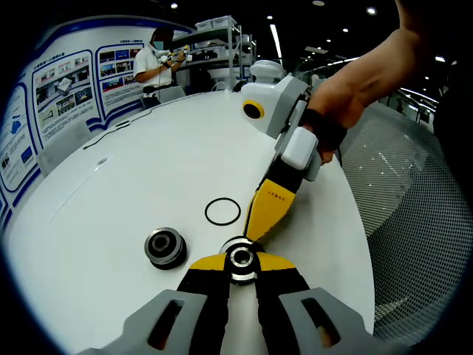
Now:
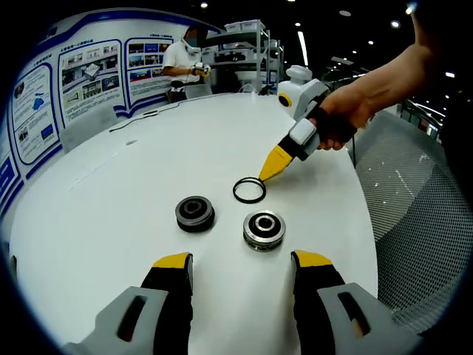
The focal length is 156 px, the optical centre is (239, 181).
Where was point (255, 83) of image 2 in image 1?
[228, 80]
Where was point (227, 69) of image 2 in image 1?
[200, 69]
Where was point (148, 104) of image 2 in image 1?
[123, 113]
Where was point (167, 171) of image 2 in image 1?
[136, 194]
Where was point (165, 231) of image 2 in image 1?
[140, 269]
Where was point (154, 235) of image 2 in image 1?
[130, 273]
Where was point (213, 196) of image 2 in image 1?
[184, 223]
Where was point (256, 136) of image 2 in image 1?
[229, 140]
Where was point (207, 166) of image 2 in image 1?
[176, 184]
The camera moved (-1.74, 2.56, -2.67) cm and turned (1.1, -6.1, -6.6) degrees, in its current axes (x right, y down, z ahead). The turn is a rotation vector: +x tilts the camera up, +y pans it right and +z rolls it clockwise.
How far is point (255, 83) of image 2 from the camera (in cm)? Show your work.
In image 1: (228, 80)
Lens distortion: too large to triangulate
Estimated depth ~ 215.1 cm
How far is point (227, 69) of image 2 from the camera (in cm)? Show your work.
In image 1: (200, 69)
Lens distortion: too large to triangulate
Estimated depth ~ 217.3 cm
